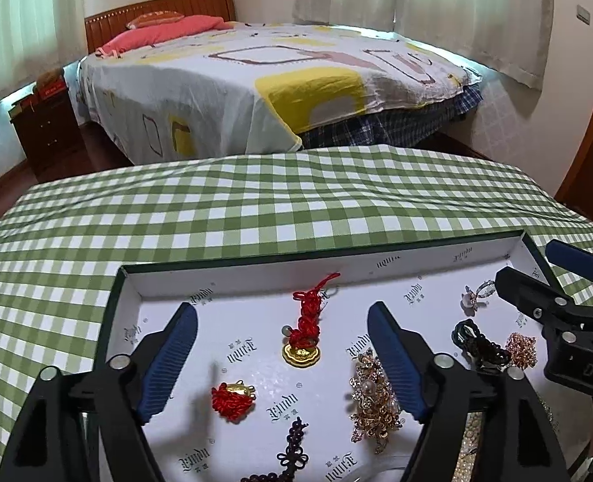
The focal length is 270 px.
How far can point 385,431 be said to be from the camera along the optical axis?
118 millimetres

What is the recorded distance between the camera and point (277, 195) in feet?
0.848

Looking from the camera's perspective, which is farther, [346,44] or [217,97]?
[346,44]

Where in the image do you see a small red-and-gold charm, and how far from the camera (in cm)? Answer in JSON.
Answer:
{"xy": [235, 398], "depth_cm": 12.0}

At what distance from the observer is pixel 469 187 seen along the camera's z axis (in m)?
0.324

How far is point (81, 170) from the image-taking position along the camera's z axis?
1.203m

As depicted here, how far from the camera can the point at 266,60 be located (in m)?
0.421

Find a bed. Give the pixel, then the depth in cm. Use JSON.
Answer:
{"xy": [283, 83], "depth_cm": 31.9}

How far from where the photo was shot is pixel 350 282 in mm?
186

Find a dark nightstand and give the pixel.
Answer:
(48,127)

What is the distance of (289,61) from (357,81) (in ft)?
0.427

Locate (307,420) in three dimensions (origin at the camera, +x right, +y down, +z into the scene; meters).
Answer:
(0.007, 0.098, 0.126)

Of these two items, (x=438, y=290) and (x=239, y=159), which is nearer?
(x=438, y=290)

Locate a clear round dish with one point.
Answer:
[371, 472]

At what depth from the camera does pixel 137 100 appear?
538 mm

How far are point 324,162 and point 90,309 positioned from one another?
11.49 inches

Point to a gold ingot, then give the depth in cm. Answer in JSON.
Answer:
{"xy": [305, 327], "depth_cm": 15.3}

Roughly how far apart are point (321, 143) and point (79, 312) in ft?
1.268

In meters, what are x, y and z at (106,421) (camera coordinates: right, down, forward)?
(-0.045, 0.044, 0.043)

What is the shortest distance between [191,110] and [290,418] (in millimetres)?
455

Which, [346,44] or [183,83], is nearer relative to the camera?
[183,83]

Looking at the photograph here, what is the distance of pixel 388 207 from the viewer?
230 millimetres

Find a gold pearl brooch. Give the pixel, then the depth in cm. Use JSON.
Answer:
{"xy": [371, 398], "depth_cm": 12.8}
